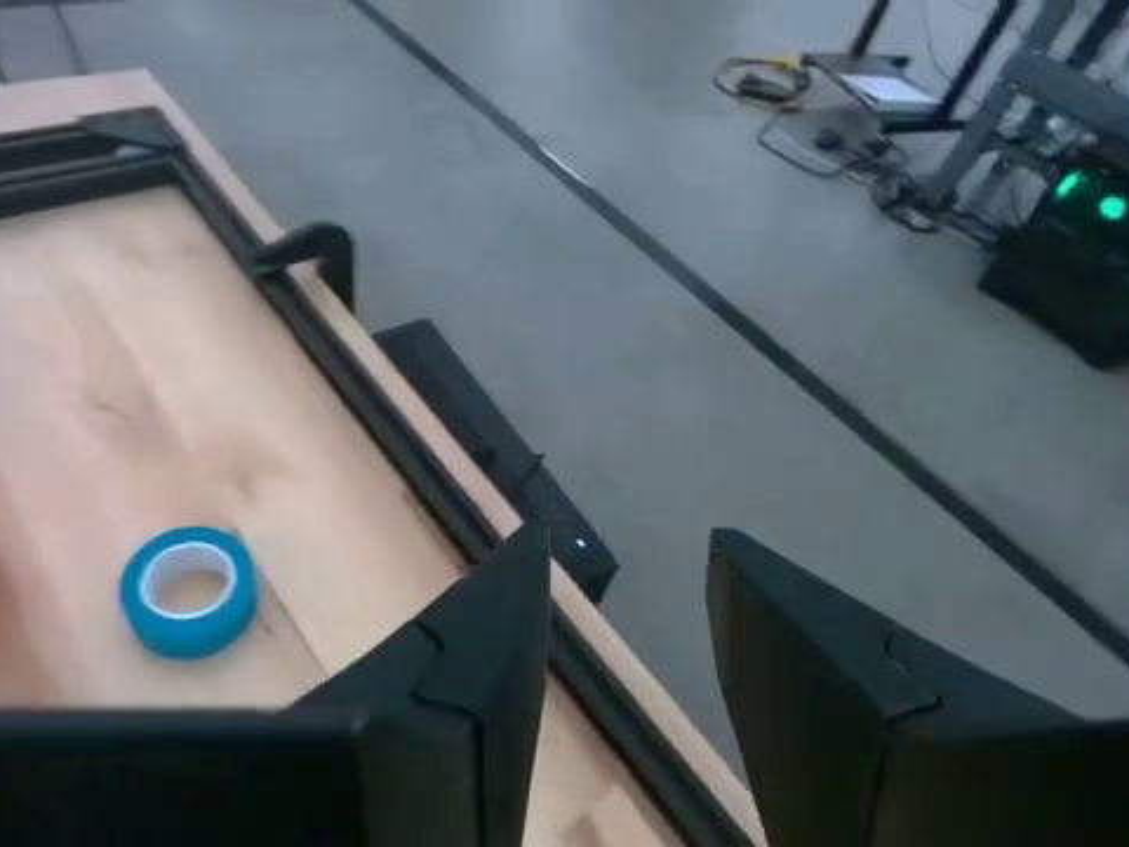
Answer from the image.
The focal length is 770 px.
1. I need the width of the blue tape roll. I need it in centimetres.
6 cm
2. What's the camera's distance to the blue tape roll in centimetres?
38 cm
